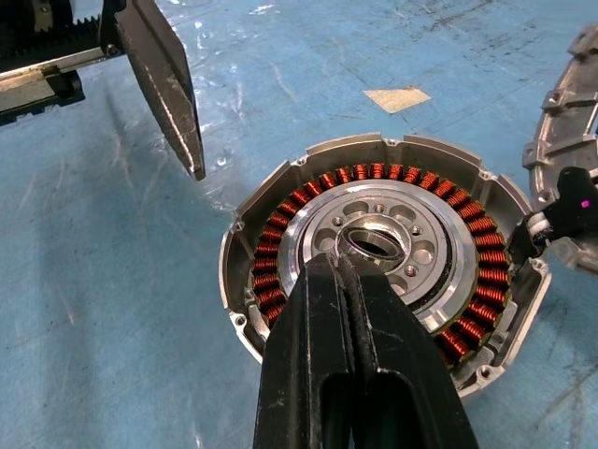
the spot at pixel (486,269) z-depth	11 cm
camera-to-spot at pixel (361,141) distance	14 cm
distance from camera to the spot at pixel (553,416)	10 cm
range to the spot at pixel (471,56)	21 cm
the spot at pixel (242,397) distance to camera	12 cm
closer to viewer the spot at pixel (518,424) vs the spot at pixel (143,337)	The spot at pixel (518,424)
